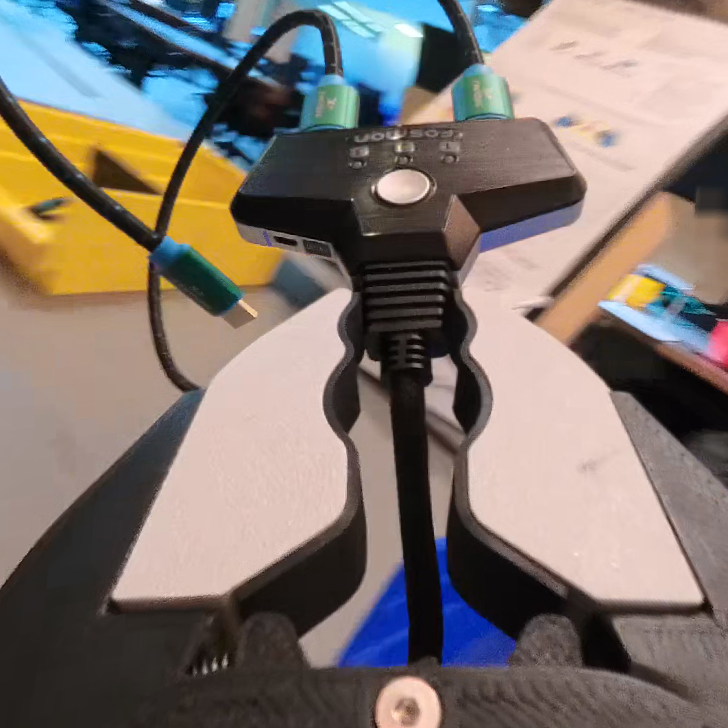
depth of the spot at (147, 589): 2.7 in.
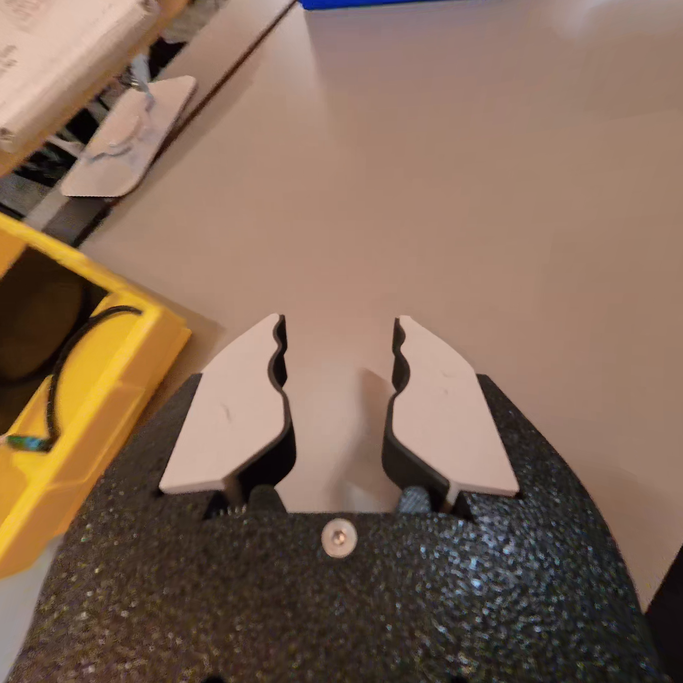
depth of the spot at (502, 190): 8.6 in.
